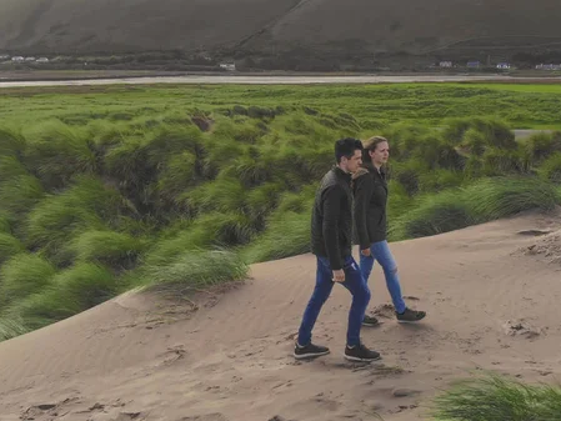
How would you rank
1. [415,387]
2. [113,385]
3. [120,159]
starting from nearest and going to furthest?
[415,387] → [113,385] → [120,159]

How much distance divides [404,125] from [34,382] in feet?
40.7

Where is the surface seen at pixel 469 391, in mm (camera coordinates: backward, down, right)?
(-4161, 1169, 1217)

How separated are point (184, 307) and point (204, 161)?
7.40 m

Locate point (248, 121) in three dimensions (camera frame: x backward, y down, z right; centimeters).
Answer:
(-1814, -247, -90)

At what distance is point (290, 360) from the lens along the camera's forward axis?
5723mm

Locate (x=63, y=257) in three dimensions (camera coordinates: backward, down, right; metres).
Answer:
(-10.70, 0.77, -3.54)

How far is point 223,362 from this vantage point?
19.4 ft

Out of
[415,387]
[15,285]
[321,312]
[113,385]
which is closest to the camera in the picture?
[415,387]

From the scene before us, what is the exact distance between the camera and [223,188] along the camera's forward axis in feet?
42.6

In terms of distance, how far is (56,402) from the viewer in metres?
5.57

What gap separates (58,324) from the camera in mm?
7497

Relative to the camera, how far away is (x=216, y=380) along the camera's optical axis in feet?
18.1

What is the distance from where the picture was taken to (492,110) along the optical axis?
31826mm

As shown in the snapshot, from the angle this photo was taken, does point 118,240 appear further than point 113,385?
Yes

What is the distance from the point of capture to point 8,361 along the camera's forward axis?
6.59 m

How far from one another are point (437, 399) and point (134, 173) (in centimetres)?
1089

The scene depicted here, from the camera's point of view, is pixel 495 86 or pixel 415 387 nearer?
pixel 415 387

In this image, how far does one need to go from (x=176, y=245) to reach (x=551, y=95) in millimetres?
32286

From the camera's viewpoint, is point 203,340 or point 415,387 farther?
point 203,340

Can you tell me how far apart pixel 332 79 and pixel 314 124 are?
43.0 m

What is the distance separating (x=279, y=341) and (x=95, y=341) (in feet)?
6.45

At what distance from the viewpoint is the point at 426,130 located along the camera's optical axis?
16.3 m
